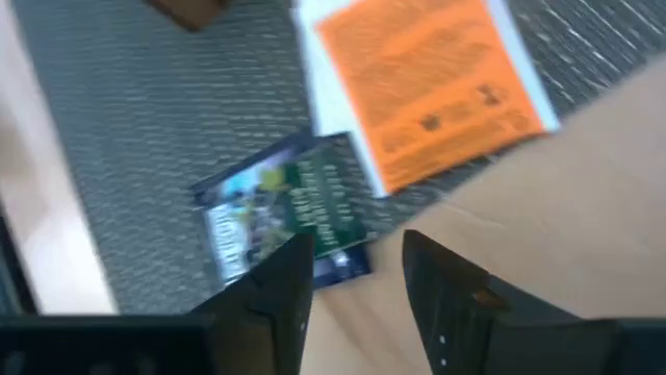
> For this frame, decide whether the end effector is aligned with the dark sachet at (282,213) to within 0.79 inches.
No.
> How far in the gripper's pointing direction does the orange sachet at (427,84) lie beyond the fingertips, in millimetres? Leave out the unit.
22
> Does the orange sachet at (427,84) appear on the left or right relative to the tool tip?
right
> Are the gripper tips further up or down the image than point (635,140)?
Down.
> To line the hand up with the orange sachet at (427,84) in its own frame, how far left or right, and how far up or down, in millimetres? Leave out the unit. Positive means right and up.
22, 48
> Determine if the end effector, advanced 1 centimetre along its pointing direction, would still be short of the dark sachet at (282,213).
Yes.
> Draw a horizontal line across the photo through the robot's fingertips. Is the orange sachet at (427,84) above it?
Yes.
